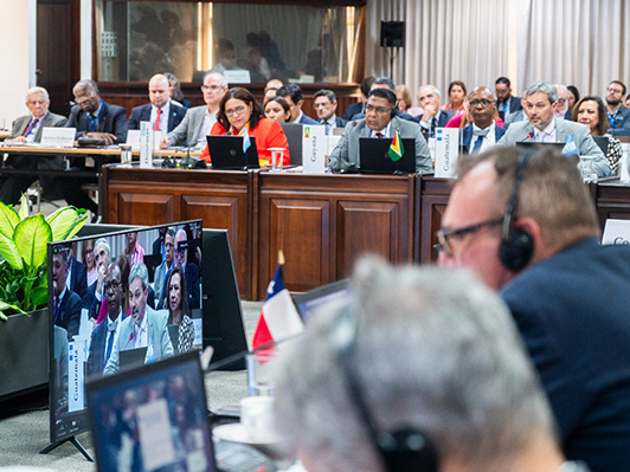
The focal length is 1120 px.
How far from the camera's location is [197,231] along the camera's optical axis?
13.1 feet

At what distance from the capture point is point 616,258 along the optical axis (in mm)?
1693

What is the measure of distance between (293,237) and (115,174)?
1.30 m

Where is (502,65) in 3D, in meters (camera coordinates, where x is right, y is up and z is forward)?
(2.38, 2.17, 14.34)

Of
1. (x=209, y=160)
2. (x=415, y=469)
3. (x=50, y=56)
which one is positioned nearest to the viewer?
(x=415, y=469)

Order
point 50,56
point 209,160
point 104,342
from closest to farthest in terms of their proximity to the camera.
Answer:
point 104,342 → point 209,160 → point 50,56

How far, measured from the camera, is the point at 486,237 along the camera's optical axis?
1.66m

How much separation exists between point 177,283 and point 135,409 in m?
2.46

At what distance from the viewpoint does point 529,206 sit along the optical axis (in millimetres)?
1649

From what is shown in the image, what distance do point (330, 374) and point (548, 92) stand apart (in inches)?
262

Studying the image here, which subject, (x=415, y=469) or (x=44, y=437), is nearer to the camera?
(x=415, y=469)

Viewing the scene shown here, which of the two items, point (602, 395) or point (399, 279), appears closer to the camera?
point (399, 279)

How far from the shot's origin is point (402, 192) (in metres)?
6.91

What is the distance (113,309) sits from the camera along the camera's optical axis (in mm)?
3815

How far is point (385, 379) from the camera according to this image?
0.81m

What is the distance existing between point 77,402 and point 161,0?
1070 cm

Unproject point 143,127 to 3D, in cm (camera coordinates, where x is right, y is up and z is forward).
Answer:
(-114, 73, 747)

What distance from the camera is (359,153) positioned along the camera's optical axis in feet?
23.5

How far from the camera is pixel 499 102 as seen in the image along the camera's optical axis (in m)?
13.7

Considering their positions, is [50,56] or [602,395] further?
[50,56]

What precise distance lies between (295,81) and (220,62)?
3.24 feet

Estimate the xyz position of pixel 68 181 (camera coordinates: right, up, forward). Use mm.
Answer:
(-2129, 470, 9644)

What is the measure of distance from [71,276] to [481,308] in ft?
9.69
